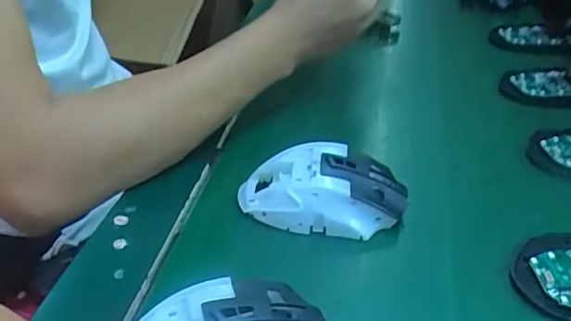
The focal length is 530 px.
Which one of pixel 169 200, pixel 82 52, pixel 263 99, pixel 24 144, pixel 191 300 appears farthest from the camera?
pixel 82 52

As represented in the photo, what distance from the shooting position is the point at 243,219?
36.9 cm

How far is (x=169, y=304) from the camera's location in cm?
27.2

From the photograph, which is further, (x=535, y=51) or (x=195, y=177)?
(x=535, y=51)

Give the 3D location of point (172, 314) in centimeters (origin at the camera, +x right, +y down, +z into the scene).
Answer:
(-5.8, 7.8, 27.0)

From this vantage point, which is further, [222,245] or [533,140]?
[533,140]

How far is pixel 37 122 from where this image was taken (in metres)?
0.357

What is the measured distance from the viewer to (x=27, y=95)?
0.363 meters

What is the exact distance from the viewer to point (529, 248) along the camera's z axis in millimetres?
344

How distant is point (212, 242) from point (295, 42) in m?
0.177

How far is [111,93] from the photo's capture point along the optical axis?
376 millimetres

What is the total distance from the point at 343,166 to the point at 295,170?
0.034 metres

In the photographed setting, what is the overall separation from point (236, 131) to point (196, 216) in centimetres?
10.9

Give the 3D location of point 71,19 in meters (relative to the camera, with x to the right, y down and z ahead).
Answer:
(-0.212, -0.139, 0.522)

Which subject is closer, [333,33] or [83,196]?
[83,196]

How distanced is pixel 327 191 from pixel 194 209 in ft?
0.336

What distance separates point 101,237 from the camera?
363 millimetres

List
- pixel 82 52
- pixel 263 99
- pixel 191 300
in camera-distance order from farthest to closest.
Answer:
pixel 82 52, pixel 263 99, pixel 191 300

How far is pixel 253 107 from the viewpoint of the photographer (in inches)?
17.68

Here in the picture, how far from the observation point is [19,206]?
356 mm

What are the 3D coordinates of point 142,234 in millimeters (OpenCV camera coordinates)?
(-97, 50, 358)

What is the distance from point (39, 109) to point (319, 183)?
0.199m

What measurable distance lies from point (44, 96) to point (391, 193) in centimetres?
25.0
